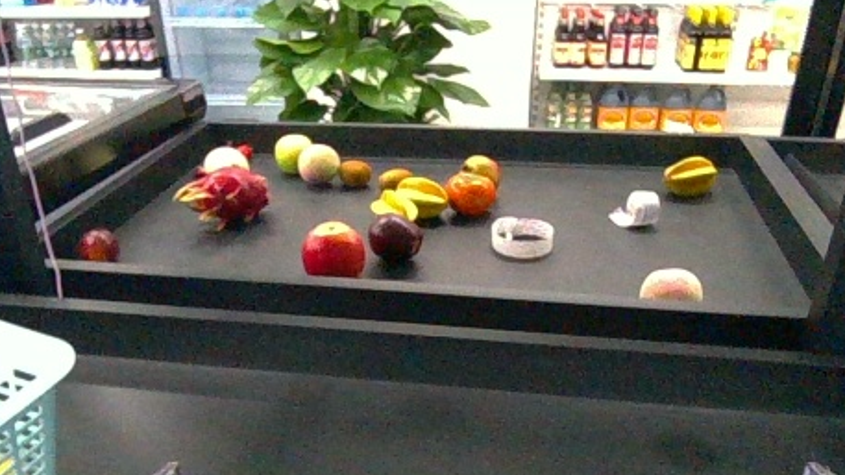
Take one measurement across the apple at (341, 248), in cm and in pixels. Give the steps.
Physical size ≈ 9.2 cm
Edges: (302, 248), (365, 248)
Size in pixels = 365 - 302 = 63 px
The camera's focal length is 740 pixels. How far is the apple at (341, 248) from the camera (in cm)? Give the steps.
Depth = focal length * physical size / size in pixels = 740 * 9.2 / 63 = 108.1 cm
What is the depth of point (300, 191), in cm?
141.9
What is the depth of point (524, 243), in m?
1.169
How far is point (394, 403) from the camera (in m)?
0.834
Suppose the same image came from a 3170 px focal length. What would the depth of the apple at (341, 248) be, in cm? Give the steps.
Depth = focal length * physical size / size in pixels = 3170 * 9.2 / 63 = 462.9 cm
